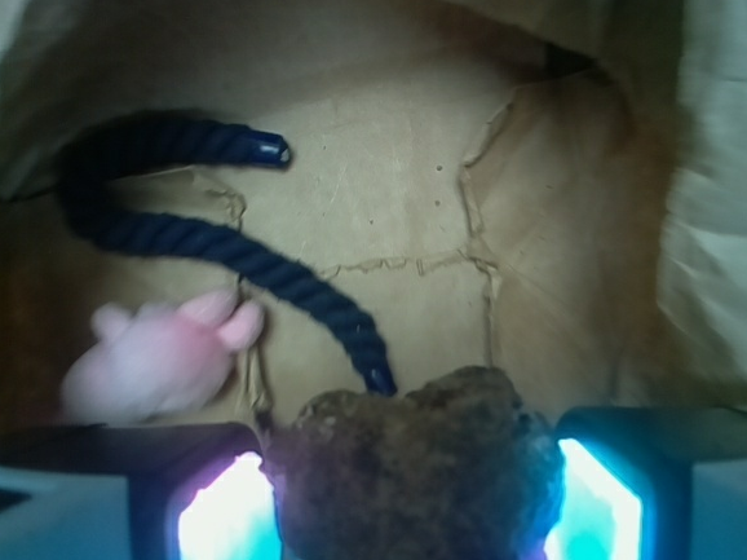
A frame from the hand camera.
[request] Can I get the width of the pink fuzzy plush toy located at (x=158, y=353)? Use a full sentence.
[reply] The span of the pink fuzzy plush toy located at (x=158, y=353) from edge to edge is 4.2 cm.
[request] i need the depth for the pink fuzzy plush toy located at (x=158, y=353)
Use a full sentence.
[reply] Relative to the camera, the pink fuzzy plush toy located at (x=158, y=353) sits at a depth of 14.9 cm.
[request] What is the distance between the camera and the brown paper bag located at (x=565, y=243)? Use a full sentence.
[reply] In this image, the depth of the brown paper bag located at (x=565, y=243) is roughly 18.4 cm.
